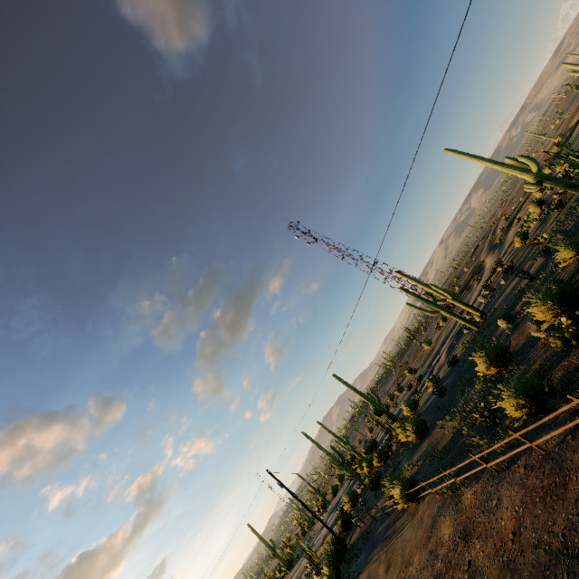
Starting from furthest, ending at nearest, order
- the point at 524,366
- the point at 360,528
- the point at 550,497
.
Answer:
1. the point at 360,528
2. the point at 524,366
3. the point at 550,497

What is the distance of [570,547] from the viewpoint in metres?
6.29

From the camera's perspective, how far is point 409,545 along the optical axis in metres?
14.1

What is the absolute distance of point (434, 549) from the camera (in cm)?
1161

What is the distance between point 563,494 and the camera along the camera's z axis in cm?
737

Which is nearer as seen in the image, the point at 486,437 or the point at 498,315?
the point at 486,437

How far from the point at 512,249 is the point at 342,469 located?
124 ft

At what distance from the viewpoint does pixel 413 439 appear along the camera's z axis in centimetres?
2266

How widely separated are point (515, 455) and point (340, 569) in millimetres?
20634

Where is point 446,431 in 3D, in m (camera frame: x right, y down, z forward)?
(10.34, 9.32, 19.06)

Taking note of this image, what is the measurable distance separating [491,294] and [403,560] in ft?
96.9

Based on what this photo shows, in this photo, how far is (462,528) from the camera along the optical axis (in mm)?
10570

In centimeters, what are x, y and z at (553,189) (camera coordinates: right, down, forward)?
(3726, -1413, 4091)

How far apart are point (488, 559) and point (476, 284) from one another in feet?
200

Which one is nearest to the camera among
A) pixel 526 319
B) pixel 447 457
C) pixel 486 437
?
pixel 486 437

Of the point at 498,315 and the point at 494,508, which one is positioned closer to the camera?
the point at 494,508

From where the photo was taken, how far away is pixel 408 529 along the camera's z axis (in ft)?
50.5

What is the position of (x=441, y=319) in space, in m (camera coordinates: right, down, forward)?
(35.27, 7.05, 67.38)

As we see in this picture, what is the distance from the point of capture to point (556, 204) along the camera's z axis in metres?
27.5

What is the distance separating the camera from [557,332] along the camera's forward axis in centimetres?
1115

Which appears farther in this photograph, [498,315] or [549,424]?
[498,315]

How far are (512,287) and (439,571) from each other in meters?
24.6

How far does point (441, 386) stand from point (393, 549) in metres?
14.2
